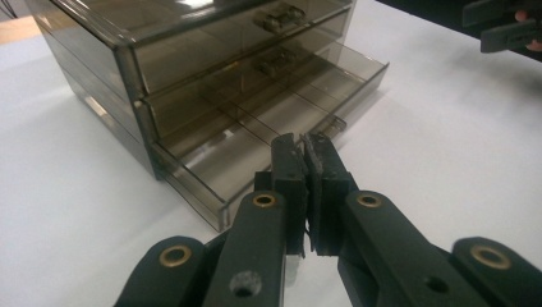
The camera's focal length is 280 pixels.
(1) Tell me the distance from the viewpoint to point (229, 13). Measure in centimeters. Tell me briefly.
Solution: In this image, the depth of point (229, 13) is roughly 16.1 cm.
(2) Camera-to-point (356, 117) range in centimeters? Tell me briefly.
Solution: In this image, the depth of point (356, 117) is roughly 26.9 cm.
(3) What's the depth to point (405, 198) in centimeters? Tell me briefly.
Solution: Point (405, 198) appears at a camera distance of 21.2 cm.
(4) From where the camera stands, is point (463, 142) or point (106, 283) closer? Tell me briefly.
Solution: Of point (463, 142) and point (106, 283), the shallower in depth is point (106, 283).
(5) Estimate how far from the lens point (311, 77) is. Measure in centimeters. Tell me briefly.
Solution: In camera coordinates, point (311, 77) has a depth of 29.8 cm.
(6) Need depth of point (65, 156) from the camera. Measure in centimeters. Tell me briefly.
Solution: The estimated depth of point (65, 156) from the camera is 20.4 cm.
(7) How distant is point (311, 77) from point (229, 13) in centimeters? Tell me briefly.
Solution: From point (229, 13) to point (311, 77) it is 15.3 cm.
